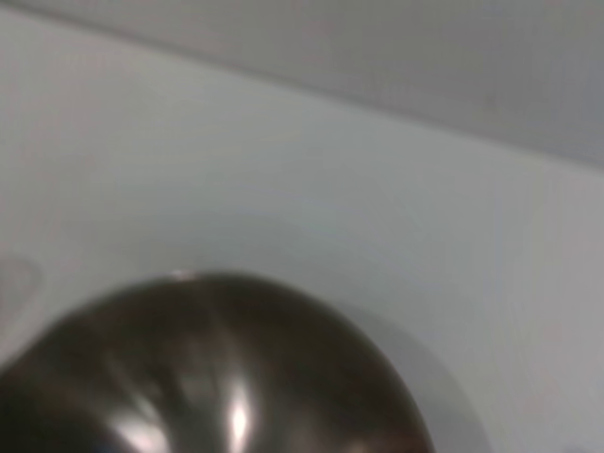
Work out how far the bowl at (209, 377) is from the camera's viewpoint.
31.1 centimetres

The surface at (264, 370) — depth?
31.1 centimetres

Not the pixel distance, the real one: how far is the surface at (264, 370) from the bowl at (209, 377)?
3.0 centimetres

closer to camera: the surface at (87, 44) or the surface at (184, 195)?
The surface at (184, 195)

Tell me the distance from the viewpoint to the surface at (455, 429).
31.6 centimetres

